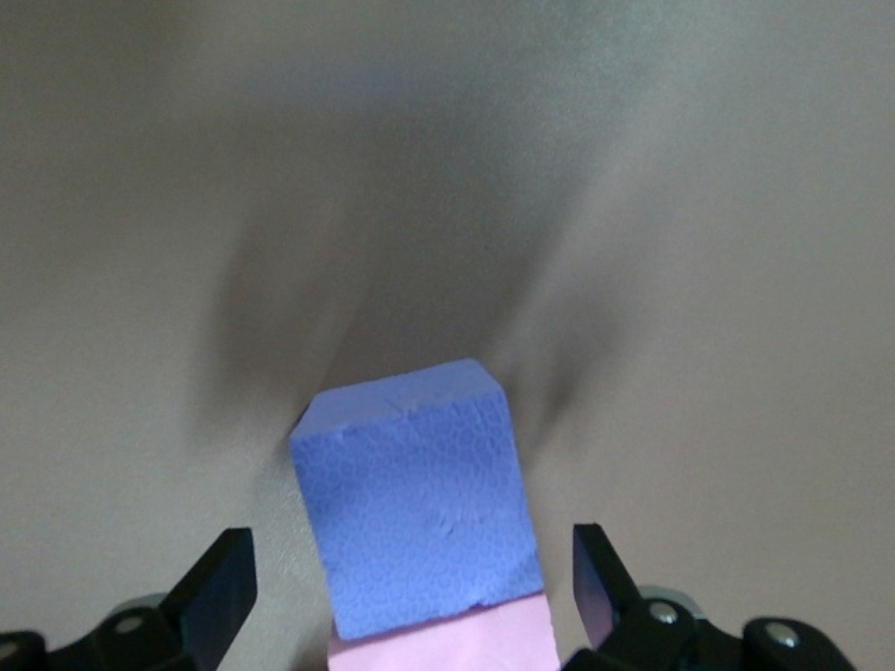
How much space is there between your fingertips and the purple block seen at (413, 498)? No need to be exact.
3 centimeters
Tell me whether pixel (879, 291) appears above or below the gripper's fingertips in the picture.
above
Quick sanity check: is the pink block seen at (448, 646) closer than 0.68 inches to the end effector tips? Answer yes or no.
no
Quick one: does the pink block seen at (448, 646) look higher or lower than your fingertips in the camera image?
lower
